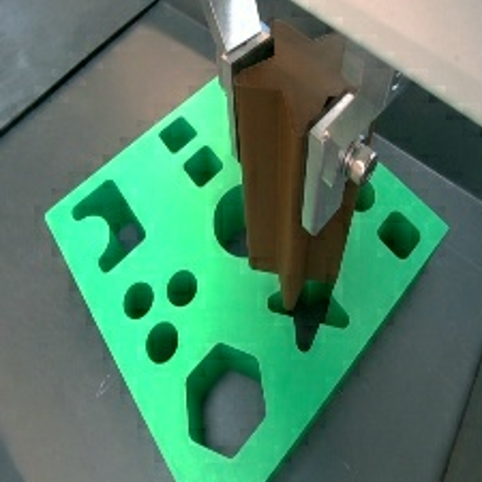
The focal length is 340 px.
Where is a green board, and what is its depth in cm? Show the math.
Pixel: (146, 241)
Edges: (86, 181), (339, 378)
Size in the image = √((339 − 86)² + (378 − 181)²) = 321 px
Physical size ≈ 23.6 cm
Distance = focal length × physical size / size in the image = 340 × 23.6 / 321 = 25.0 cm
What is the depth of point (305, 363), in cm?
21.7
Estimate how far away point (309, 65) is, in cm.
12.9
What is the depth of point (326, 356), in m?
0.219
